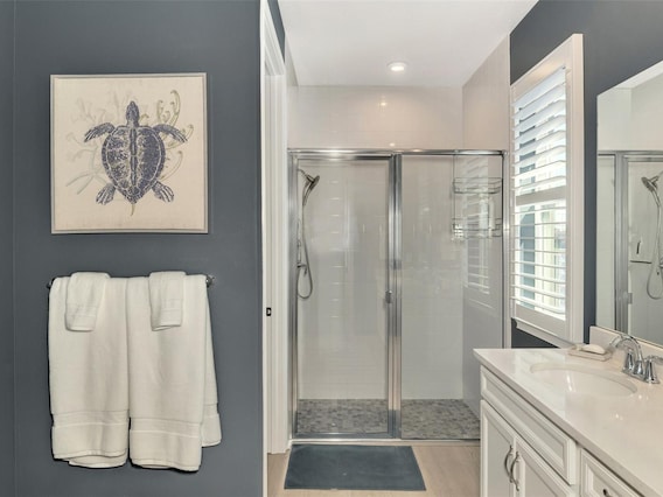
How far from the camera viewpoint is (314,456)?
106 inches

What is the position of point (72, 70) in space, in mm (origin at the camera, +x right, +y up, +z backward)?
(-1024, 705, -1720)

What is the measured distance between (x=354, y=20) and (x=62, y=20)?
4.91 feet

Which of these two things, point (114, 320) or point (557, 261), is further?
point (557, 261)

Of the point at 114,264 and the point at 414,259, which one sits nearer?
the point at 114,264

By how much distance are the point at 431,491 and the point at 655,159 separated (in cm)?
187

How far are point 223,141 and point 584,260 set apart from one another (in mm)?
1629

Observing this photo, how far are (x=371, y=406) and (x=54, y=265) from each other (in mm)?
2217

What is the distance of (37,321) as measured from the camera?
173 cm

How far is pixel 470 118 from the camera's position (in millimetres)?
3430

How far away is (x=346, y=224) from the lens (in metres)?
3.13

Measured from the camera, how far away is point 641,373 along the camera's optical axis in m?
1.49

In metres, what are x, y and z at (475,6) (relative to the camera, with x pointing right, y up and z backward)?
(0.78, 1.32, -2.38)

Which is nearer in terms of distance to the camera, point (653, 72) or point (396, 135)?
point (653, 72)

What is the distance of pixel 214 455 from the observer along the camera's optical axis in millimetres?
1731

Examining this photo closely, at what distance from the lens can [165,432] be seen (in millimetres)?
1638

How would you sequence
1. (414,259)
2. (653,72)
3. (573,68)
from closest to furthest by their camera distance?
(653,72)
(573,68)
(414,259)

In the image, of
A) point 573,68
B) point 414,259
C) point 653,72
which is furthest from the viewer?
point 414,259

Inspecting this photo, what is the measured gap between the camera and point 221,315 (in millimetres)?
1715

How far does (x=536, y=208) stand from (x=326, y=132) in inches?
72.7

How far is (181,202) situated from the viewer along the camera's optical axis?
1693 mm

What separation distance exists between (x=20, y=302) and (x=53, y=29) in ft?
3.57

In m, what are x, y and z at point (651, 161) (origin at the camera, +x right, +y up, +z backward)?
(1.14, 0.31, -1.55)
